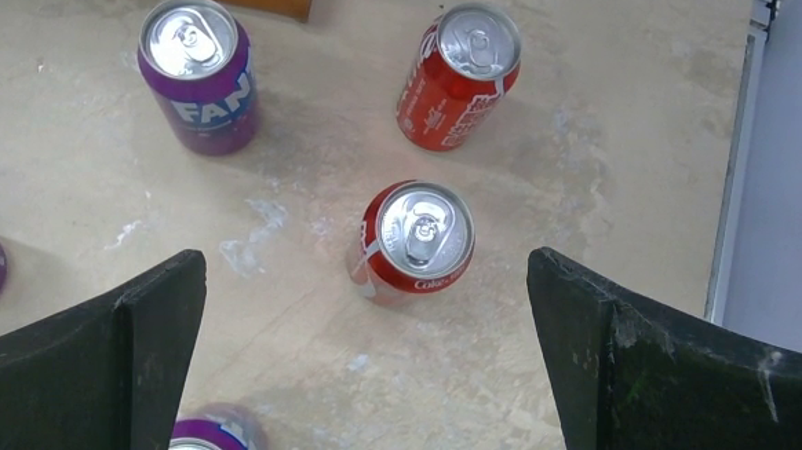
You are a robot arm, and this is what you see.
Seen from the wrist camera, the purple can at [193, 52] is offset from the fingertips by 9.8 cm to the left.
The axial distance from the jaws to the purple can at [193, 52] is 17.3 cm.
